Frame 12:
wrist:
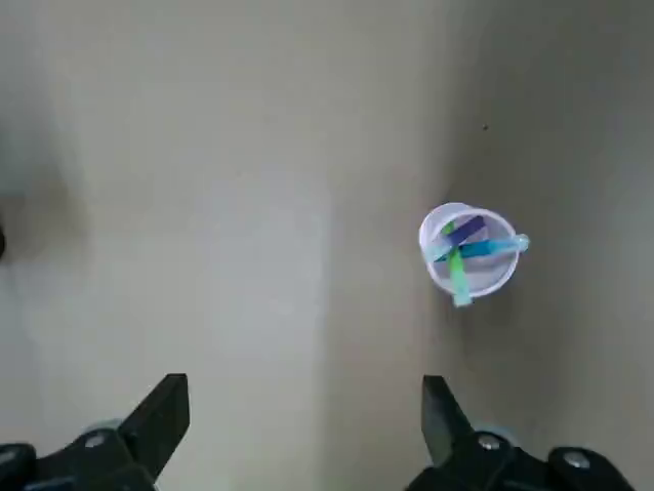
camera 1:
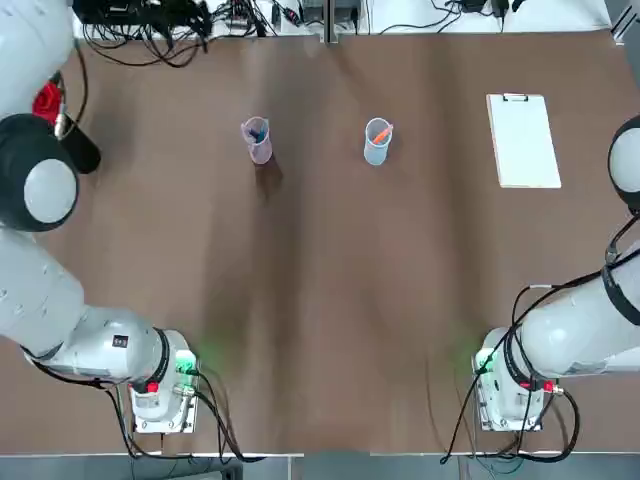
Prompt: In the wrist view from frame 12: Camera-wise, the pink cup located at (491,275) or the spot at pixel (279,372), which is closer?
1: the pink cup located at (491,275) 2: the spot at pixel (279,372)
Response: 1

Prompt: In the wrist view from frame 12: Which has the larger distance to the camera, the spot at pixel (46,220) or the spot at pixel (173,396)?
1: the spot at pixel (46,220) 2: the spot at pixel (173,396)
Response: 1

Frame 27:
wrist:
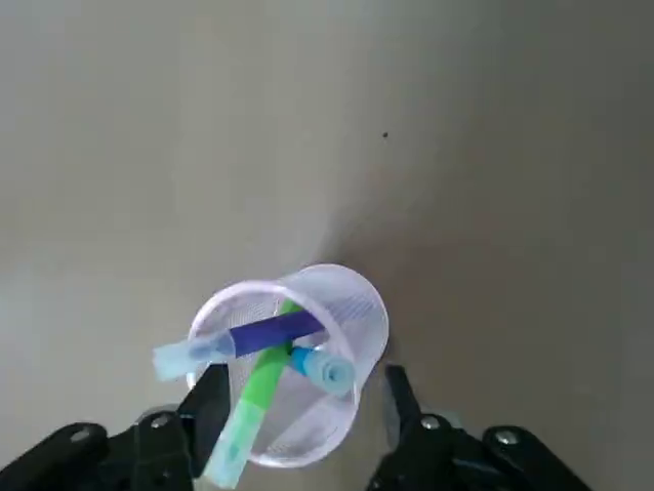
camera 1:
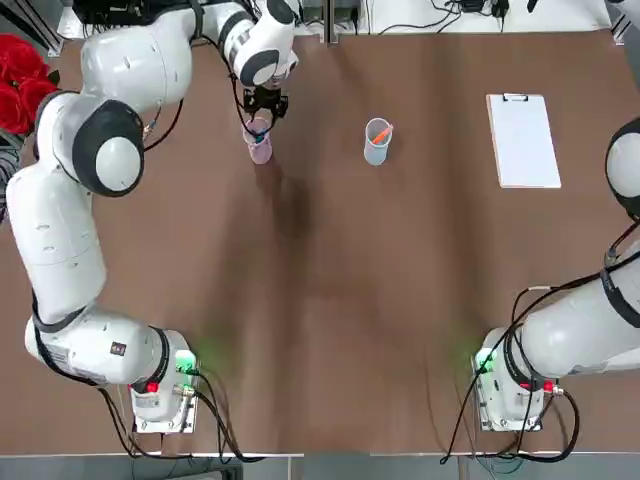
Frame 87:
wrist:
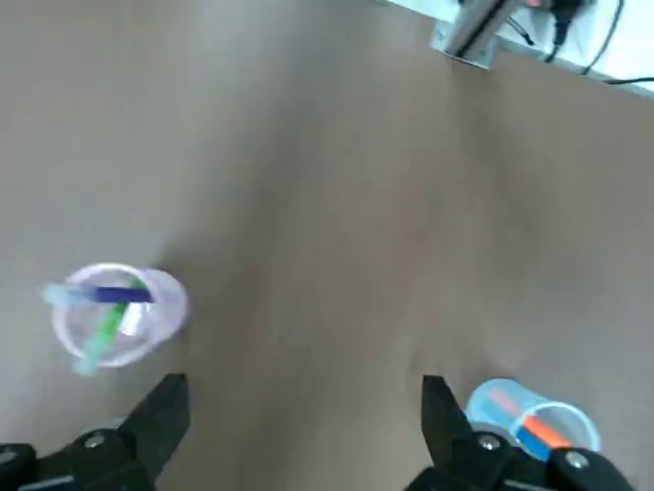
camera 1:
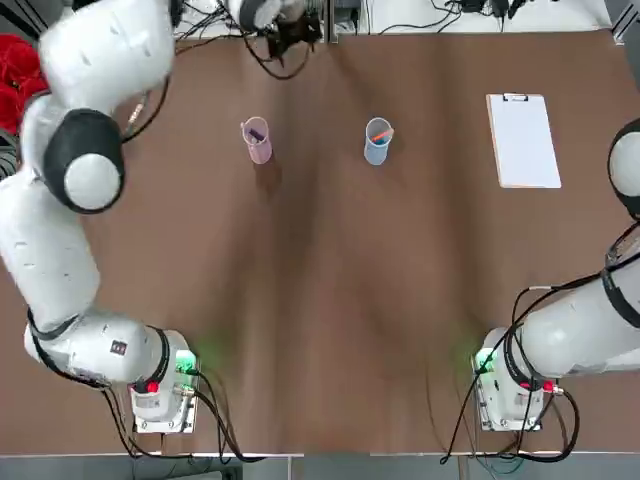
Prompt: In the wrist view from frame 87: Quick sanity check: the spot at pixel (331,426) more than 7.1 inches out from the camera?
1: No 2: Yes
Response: 2

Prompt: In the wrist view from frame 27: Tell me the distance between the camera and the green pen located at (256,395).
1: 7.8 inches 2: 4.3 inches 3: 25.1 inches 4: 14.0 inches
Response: 1

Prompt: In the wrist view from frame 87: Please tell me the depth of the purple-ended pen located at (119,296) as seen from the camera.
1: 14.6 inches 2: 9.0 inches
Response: 1

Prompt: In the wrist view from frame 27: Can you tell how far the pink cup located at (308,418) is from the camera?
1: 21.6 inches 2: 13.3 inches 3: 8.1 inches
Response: 3

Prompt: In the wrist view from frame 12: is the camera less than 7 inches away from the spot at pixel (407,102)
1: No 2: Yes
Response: 1

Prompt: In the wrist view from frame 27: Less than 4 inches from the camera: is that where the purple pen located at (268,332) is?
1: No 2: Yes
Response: 1

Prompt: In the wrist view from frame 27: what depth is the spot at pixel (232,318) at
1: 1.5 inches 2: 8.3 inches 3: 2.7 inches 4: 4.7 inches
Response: 2

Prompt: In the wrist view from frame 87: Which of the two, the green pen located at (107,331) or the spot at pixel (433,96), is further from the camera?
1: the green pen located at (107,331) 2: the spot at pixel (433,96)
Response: 2

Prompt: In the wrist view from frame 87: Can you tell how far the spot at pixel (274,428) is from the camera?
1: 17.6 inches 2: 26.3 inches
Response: 1

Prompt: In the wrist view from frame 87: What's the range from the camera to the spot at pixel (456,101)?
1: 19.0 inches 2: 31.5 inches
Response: 1

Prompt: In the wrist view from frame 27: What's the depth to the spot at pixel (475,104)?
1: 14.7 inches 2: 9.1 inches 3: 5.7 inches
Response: 2

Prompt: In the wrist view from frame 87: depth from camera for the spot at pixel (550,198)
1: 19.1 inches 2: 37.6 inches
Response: 1

